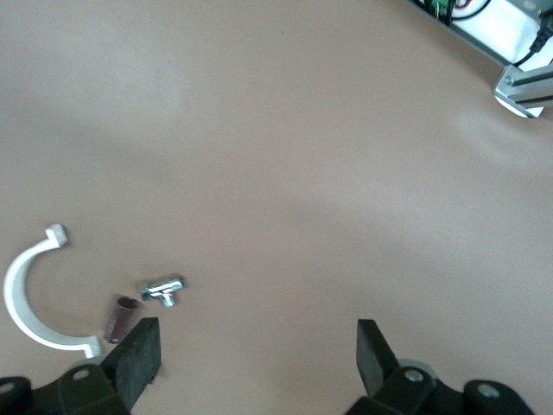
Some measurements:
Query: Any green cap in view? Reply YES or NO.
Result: NO
Query: Depth reading at the brown cylinder located at (120, 317)?
Result: Roughly 47.0 centimetres
